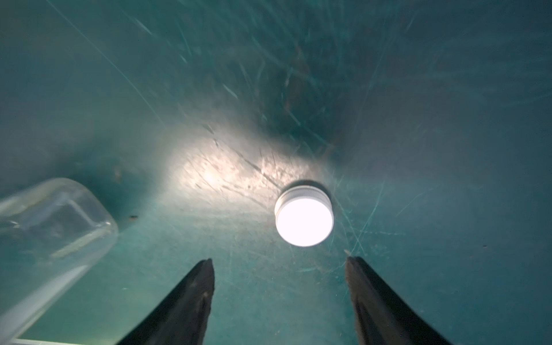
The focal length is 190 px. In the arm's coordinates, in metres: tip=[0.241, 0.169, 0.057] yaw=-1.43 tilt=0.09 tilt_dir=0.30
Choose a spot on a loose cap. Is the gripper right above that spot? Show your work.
Loose cap: at (304, 221)
Going straight down, the gripper lands at: (278, 219)
Offset right in the image: about 0.017 m
Offset up in the image: about 0.000 m
Image right, in the arm's axes = (cos(yaw), sin(yaw)) = (cos(-1.43), sin(-1.43)) = (0.140, -0.990)
Image up, in the arm's axes = (-sin(yaw), cos(yaw)) = (0.990, 0.140)
Move = offset right * image right + offset up * image up = 0.017 * (0.140, -0.990) + 0.000 * (0.990, 0.140) = (0.002, -0.017) m
Goal = tip + move = (0.241, 0.169) + (0.002, -0.017) = (0.243, 0.152) m
Length of the move = sqrt(0.002^2 + (-0.017)^2) = 0.017 m
Lined up (within 0.02 m)? 0.017 < 0.02, so yes
